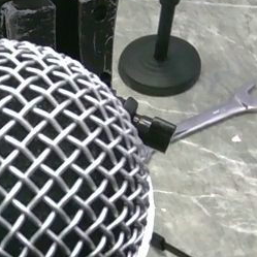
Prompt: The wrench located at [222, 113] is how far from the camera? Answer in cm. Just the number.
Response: 60.4

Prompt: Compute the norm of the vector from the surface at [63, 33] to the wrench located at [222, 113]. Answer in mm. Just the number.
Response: 419

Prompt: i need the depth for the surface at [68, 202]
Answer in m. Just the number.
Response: 0.070

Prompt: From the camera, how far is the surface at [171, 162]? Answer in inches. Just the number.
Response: 22.0

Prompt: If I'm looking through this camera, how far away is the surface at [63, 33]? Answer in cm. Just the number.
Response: 21.2

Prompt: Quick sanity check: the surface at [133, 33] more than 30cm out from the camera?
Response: yes

